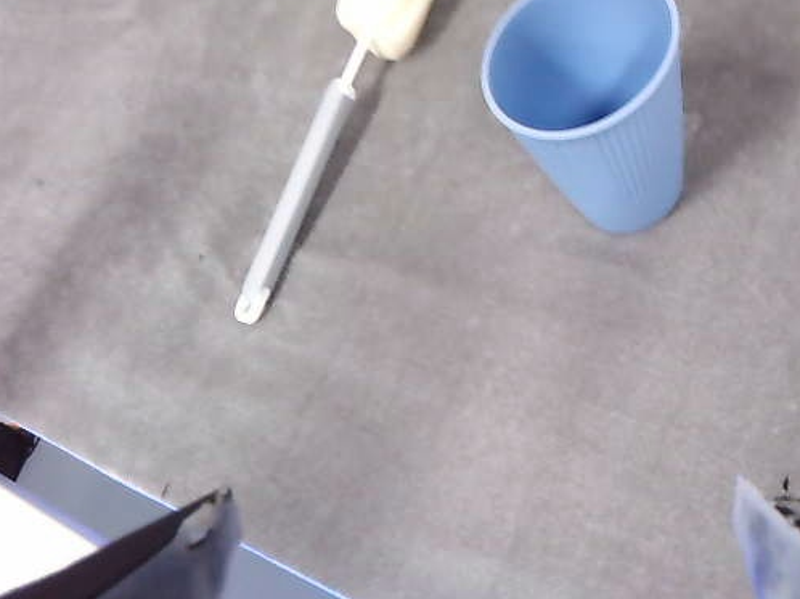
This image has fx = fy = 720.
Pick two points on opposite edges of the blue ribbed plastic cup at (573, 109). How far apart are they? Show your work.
True span: about 8.1 cm
Edges: (490, 109), (681, 109)
Apparent span = 681 - 490 = 191 px
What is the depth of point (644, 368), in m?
0.358
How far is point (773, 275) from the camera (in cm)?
34.9
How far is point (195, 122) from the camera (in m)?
0.542
